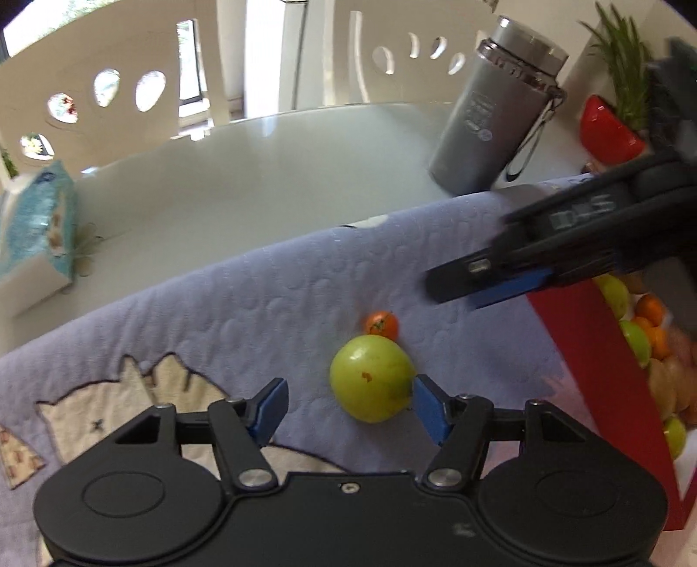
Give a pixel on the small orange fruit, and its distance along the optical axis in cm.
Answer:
(382, 325), 19.1 cm

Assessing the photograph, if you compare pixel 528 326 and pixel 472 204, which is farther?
pixel 472 204

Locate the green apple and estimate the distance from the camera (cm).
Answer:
(371, 377), 15.5 cm

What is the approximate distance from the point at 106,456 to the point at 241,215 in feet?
0.759

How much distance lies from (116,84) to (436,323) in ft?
1.452

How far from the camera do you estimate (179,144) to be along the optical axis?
284 millimetres

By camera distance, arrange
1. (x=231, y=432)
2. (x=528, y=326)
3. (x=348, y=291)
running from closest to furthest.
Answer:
(x=231, y=432) < (x=348, y=291) < (x=528, y=326)

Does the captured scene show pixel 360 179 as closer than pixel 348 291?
No

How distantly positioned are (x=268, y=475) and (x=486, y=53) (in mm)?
298

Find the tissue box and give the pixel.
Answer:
(35, 236)

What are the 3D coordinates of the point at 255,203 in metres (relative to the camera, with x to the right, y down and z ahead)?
(-0.081, -0.088, 0.263)

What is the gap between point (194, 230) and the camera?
0.792 ft

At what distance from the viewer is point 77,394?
0.471 ft

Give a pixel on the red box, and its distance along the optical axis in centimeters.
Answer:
(580,349), 20.6 centimeters

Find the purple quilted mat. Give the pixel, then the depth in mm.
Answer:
(270,305), 193 mm

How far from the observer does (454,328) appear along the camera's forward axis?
0.711 ft

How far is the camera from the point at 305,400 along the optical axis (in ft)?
0.587

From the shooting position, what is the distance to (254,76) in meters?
1.009

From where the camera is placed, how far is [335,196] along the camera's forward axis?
0.920ft

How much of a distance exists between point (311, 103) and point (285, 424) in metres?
0.976

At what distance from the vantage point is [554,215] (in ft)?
0.310

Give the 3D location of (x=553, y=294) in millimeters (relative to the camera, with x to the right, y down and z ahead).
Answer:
(157, -8, 215)

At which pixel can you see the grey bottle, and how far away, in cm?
(492, 114), 22.0 cm
